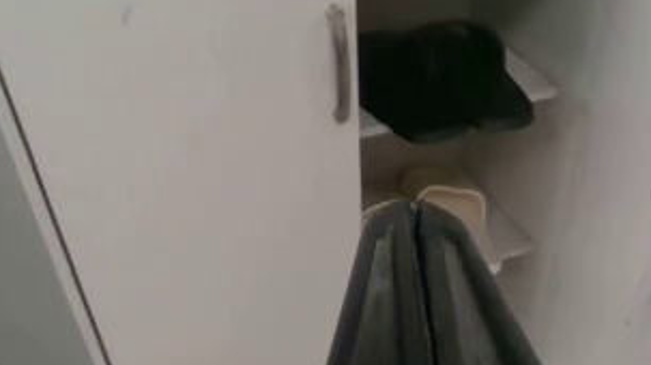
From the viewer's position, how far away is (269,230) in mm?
659

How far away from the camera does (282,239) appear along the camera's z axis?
67.1 cm

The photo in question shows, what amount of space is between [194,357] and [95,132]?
0.882ft

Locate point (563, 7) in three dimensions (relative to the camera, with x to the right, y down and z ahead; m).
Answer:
(0.253, -0.184, 0.753)

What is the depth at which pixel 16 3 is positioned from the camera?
48.7 cm

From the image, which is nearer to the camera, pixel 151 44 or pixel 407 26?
pixel 151 44

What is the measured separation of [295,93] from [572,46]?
33.7 centimetres

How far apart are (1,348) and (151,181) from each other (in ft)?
1.994

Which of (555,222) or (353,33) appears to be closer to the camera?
(353,33)

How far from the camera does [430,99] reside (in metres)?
0.753

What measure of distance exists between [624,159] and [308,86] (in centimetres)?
36.2

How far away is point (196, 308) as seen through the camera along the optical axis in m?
0.673

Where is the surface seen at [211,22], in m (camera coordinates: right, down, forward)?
(-0.084, -0.118, 0.541)

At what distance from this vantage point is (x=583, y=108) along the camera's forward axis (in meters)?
0.760

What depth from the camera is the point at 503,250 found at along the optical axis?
89.5 cm

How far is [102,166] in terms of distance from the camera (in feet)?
1.850

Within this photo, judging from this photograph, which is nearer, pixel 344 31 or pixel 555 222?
pixel 344 31

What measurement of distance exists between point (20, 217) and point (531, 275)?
67.1cm

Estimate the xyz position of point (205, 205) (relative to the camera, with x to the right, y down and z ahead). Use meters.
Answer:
(-0.104, 0.021, 0.618)

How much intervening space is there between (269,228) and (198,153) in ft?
0.353

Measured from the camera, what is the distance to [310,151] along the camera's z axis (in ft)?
2.071
